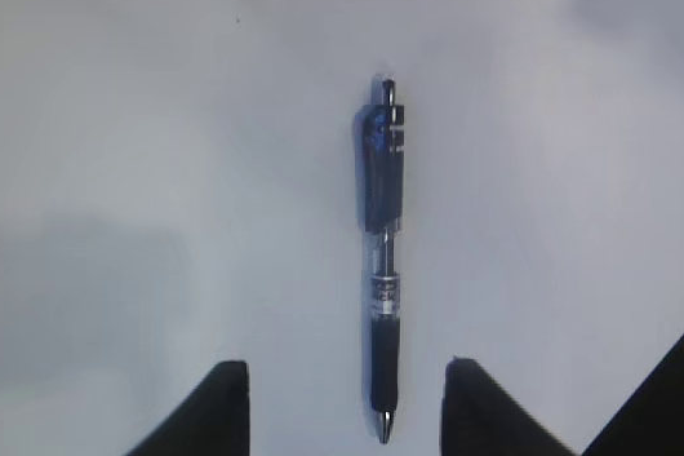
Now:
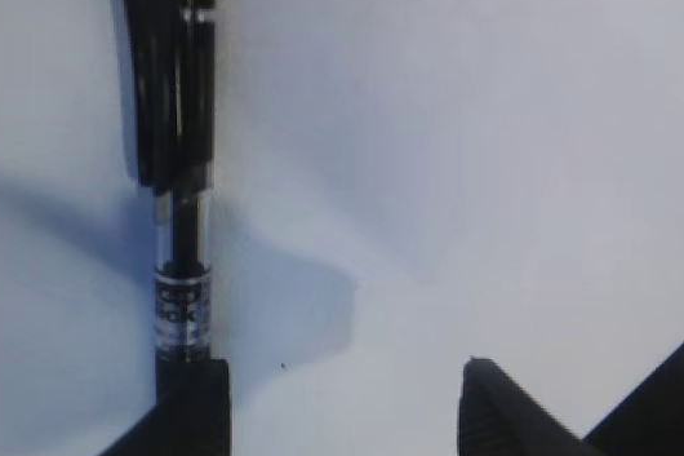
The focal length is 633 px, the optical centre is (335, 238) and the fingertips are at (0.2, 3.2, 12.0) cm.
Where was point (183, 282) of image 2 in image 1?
[388, 278]
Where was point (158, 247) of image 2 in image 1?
[373, 261]
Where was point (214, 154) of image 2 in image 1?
[402, 213]
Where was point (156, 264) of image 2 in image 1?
[373, 271]
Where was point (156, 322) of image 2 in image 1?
[372, 302]
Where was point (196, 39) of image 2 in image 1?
[395, 159]
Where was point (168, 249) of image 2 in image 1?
[379, 263]
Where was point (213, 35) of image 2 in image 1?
[403, 157]
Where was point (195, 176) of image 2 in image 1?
[393, 224]
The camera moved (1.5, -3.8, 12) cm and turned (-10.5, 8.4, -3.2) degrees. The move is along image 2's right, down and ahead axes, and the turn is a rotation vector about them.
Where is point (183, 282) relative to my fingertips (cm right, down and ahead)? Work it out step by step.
Match in image 1: (388, 278)
Lens distortion: small
Corrected for the turn = (388, 278) rotated by (10.5, -8.4, 3.2) degrees = (296, 162)
Disparity in y = 162 - 282 = -120 px
Pixels from centre = 162 - 238 = -76 px
Depth = (focal length · move down - pixels from centre · move ahead) / disparity = (633 · (-3.8) - (-76) · 12) / (-120) = (-2405.4 - (-912)) / (-120) = -1493.4 / (-120) = 12.4 cm
Right of the camera = (x - centre x) · depth / focal length = (183 - 335) · 12.4 / 633 = -3.0 cm
Down from the camera = (y - centre y) · depth / focal length = (282 - 238) · 12.4 / 633 = 0.9 cm
Offset = (right, down, depth) - fingertips = (-3.0, 0.9, 12.4) - (0.2, 3.2, 12.0) = (-3.2, -2.3, 0.4) cm
Would closing now pinch that exact spot? no
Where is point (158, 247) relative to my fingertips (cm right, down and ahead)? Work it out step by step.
Match in image 1: (373, 261)
Lens distortion: small
Corrected for the turn = (373, 261) rotated by (10.5, -8.4, 3.2) degrees = (282, 144)
Disparity in x = 282 - 158 = 124 px
Pixels from centre = 282 - 335 = -53 px
Depth = (focal length · move right - pixels from centre · move ahead) / disparity = (633 · 1.5 - (-53) · 12) / 124 = (949.5 - (-636)) / 124 = 1585.5 / 124 = 12.8 cm
Right of the camera = (x - centre x) · depth / focal length = (158 - 335) · 12.8 / 633 = -3.6 cm
Down from the camera = (y - centre y) · depth / focal length = (247 - 238) · 12.8 / 633 = 0.2 cm
Offset = (right, down, depth) - fingertips = (-3.6, 0.2, 12.8) - (0.2, 3.2, 12.0) = (-3.8, -3.0, 0.8) cm
Would closing now pinch that exact spot? no
